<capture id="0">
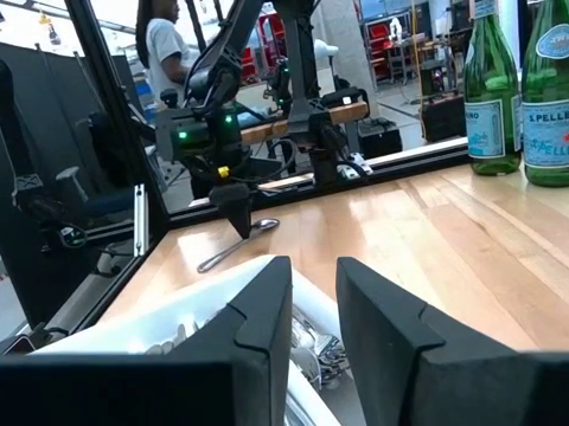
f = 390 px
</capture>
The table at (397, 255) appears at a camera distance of 48.4 centimeters.
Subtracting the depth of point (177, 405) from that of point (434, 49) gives 452.8 centimeters.
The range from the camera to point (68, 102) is 322.8 centimeters.
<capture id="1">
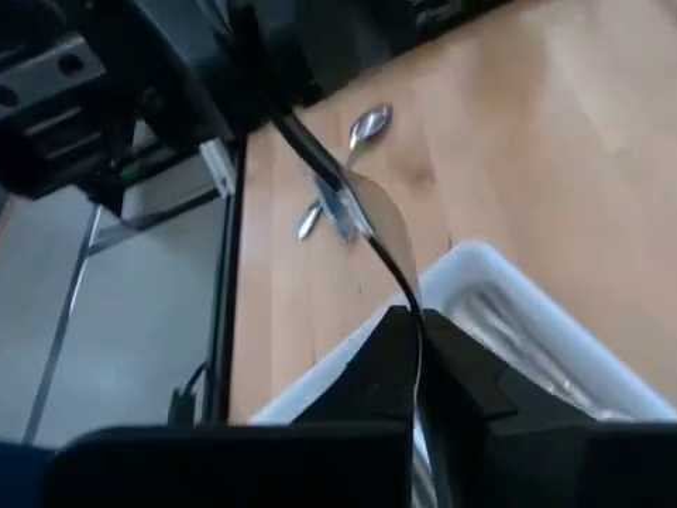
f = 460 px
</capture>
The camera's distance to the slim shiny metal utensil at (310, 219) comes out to 50.2 centimeters.
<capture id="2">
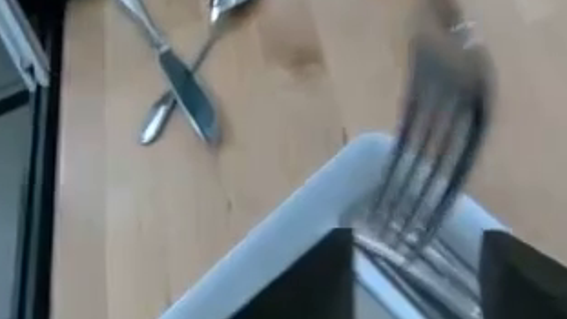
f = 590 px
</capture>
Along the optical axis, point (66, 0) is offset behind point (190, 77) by 13.9 centimeters.
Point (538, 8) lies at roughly 39.2 centimeters from the camera.
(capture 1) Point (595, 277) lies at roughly 31.8 centimeters from the camera.
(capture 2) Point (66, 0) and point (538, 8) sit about 46.4 centimeters from each other.
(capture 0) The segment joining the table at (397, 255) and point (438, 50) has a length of 482.8 centimeters.
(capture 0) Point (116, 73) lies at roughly 70.4 centimeters from the camera.
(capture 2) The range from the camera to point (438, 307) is 30.0 centimeters.
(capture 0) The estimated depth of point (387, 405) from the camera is 7.2 centimeters.
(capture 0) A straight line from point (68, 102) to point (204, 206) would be 306.3 centimeters long.
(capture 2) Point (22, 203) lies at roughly 50.2 centimeters from the camera.
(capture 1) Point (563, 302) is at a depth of 32.2 centimeters.
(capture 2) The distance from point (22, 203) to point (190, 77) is 16.6 centimeters.
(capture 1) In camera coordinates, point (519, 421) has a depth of 5.6 centimeters.
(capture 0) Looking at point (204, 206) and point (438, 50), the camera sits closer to point (204, 206).
